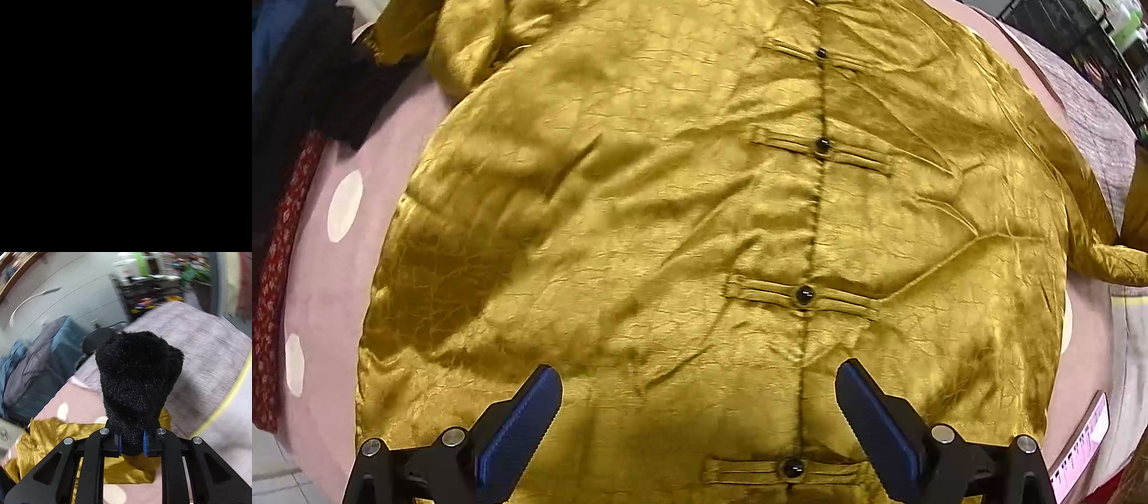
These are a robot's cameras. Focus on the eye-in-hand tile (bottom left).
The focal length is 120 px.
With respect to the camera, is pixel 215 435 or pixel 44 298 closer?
pixel 215 435

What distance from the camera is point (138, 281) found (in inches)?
17.86

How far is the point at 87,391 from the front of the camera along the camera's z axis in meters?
0.38

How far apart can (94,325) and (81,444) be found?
4.487 feet

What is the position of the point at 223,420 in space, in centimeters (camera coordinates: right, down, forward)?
(20.5, 9.0, 17.5)

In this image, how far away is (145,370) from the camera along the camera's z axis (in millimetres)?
67

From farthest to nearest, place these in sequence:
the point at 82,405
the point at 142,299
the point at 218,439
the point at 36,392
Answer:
the point at 36,392 → the point at 142,299 → the point at 82,405 → the point at 218,439

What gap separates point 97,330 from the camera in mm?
1037

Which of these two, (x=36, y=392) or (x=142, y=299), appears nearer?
(x=142, y=299)

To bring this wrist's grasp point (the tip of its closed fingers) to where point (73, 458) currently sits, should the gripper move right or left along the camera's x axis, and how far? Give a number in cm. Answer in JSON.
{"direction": "left", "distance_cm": 3.9}

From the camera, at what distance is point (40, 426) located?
35.1 cm

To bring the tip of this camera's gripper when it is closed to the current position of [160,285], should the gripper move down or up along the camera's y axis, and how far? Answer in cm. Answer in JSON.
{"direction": "up", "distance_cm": 51.3}

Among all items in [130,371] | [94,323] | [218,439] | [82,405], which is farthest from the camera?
[94,323]

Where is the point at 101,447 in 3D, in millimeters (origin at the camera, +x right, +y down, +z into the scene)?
(-15, 41, 60)

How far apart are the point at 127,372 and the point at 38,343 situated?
0.95 metres

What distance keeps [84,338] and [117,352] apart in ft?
3.48

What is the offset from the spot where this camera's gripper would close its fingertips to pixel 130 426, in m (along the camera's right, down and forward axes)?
(-0.004, -0.003, -0.052)

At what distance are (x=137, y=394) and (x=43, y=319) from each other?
143.5cm

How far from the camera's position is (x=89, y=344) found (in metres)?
0.95

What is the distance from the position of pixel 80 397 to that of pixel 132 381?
1.196ft

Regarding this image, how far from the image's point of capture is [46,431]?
0.34 m

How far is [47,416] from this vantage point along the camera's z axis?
1.357 feet

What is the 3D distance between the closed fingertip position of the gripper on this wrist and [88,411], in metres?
0.27

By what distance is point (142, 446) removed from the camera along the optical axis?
84mm

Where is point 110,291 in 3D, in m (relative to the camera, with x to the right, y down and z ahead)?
(-0.172, -0.886, 0.975)

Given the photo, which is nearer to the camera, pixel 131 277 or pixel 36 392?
pixel 131 277
